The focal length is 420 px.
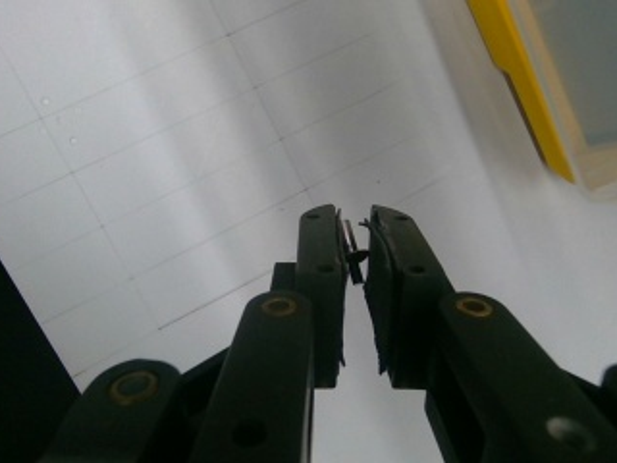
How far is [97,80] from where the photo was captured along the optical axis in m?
0.212

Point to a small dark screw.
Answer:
(351, 253)

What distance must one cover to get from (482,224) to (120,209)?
0.655 ft

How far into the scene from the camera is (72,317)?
0.215 meters

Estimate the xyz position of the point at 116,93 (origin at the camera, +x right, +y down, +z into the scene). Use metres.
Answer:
(-0.097, -0.070, 0.213)

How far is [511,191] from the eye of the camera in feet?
0.799

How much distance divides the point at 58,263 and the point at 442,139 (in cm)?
21.4

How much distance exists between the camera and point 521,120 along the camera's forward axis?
0.242 meters

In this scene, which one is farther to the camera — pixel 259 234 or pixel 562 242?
pixel 562 242

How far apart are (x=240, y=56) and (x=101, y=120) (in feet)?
0.255

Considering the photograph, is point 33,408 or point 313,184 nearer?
point 313,184

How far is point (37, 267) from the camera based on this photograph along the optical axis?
21.2cm

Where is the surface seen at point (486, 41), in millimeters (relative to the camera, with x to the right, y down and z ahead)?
(101, -108, 234)

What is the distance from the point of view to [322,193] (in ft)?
0.753

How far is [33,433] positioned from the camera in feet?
0.908

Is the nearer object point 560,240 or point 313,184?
point 313,184

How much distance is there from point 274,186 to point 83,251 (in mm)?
102

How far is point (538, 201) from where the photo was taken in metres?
0.246
